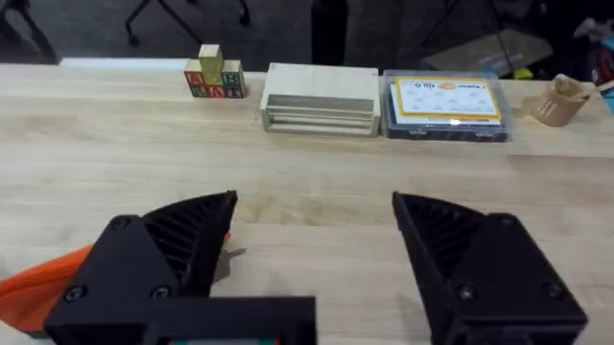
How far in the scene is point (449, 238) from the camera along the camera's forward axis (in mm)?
137

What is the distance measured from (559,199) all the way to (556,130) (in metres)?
0.144

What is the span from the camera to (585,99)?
55.2 centimetres

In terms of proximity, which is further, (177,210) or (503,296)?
(177,210)

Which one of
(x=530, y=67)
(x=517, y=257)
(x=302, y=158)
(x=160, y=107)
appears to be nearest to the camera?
(x=517, y=257)

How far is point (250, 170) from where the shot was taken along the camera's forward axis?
535 millimetres

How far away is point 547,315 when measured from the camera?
0.098m

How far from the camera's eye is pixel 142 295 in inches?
4.24

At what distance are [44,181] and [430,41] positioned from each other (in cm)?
223.4

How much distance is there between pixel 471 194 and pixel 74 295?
0.509 metres

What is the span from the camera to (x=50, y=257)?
1.486 feet

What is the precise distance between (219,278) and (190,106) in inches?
12.37

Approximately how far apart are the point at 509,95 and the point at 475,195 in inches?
9.67

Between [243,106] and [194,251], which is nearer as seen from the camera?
[194,251]

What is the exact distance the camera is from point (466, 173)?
1.758 feet

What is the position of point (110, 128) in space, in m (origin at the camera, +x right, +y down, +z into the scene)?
(-0.332, -0.064, 0.581)

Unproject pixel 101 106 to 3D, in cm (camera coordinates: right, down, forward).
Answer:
(-36.5, -10.6, 61.1)

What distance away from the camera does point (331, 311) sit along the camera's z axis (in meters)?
0.417

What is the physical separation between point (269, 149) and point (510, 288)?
0.472m

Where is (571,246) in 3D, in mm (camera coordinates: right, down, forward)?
(349, 107, 469)

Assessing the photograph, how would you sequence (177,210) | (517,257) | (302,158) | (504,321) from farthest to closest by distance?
(302,158), (177,210), (517,257), (504,321)

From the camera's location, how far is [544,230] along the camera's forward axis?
0.482m
